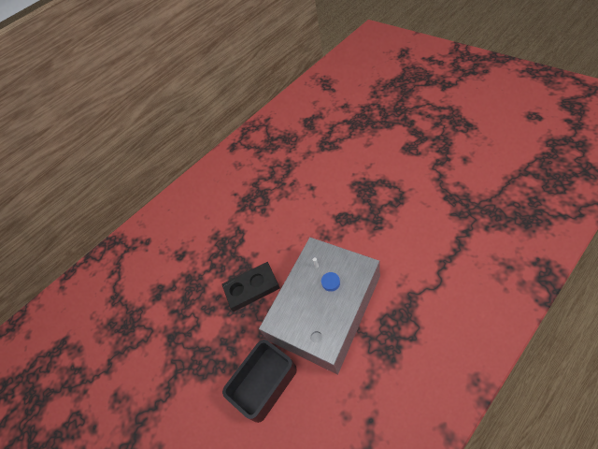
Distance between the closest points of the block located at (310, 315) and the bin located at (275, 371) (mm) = 5 millimeters
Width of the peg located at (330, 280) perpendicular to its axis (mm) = 21 millimeters
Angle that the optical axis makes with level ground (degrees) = 54 deg
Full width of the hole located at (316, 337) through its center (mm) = 13 millimeters
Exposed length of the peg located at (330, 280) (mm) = 7 millimeters
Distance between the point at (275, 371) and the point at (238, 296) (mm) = 103 millimeters
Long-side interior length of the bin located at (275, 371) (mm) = 65 millimeters
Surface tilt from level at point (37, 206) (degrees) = 90 deg
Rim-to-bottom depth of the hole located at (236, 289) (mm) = 11 millimeters
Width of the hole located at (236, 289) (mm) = 19 millimeters
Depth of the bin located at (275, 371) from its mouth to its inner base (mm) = 24 millimeters
